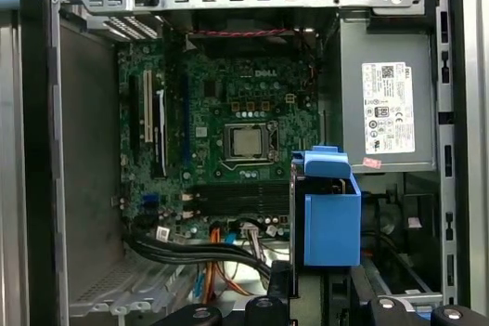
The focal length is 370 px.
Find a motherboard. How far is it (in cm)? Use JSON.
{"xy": [215, 120], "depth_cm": 44.8}
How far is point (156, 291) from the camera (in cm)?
34.4
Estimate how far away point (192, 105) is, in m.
0.45
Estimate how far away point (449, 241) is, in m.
0.30
